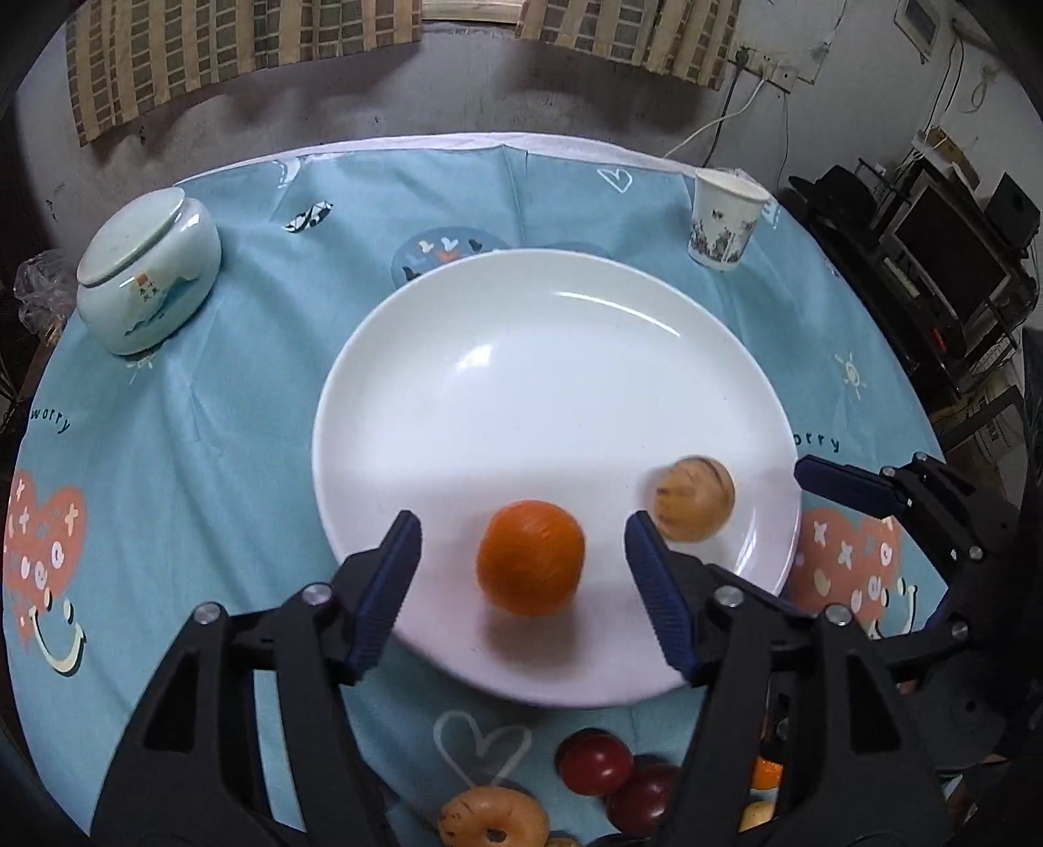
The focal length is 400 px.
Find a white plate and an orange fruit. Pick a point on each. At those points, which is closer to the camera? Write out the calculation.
White plate: pixel (505, 378), depth ~ 22.3 cm
Orange fruit: pixel (530, 554), depth ~ 13.6 cm
Depths: 13.6 < 22.3
Closer: orange fruit
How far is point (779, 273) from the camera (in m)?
0.343
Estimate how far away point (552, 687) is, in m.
0.125
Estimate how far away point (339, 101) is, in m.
0.612
